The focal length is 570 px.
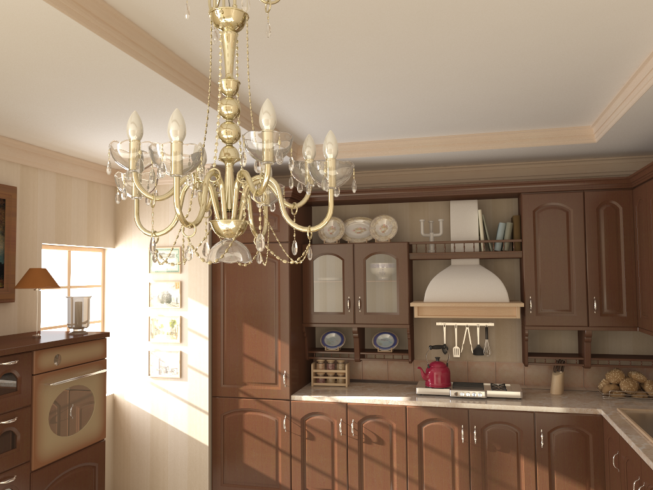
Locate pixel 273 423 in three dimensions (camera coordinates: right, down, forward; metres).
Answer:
(-0.37, 1.26, 4.00)

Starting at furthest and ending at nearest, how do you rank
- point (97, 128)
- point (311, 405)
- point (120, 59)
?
point (311, 405) → point (97, 128) → point (120, 59)

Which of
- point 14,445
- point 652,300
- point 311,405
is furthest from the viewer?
point 311,405

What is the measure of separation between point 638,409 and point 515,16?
8.45 feet

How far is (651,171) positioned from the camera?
10.9 feet

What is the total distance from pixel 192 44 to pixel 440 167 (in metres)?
2.53

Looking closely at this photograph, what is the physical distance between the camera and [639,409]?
3.42 metres

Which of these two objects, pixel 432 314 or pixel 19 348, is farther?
pixel 432 314

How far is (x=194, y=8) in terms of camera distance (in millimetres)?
1945

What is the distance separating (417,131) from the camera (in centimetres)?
367

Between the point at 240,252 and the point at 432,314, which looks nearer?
the point at 240,252

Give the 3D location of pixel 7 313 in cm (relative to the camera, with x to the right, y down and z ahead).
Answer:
(-187, 40, 332)

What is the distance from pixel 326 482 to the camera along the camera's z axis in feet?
12.8

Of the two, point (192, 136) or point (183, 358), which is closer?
point (192, 136)

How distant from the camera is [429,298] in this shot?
401 cm

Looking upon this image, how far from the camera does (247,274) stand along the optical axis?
4106 millimetres

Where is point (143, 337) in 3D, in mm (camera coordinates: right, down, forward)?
(-1377, 692, 4249)

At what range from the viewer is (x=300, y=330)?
4.23 metres

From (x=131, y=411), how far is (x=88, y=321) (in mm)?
1193

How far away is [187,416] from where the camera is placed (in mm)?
4128

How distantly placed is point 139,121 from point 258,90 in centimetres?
175

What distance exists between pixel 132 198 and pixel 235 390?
3.02 meters

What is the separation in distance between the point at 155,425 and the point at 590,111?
3.60m
